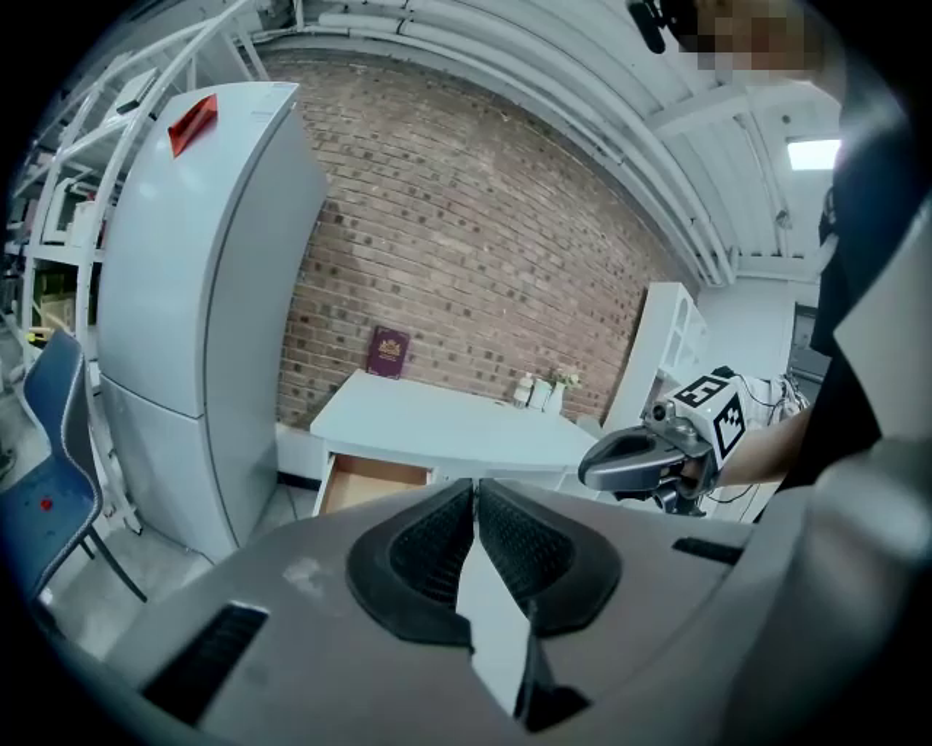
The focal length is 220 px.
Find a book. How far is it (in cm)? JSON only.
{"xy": [389, 350], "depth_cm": 96.1}
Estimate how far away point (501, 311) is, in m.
1.131
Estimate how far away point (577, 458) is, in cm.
77.3
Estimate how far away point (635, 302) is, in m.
1.439
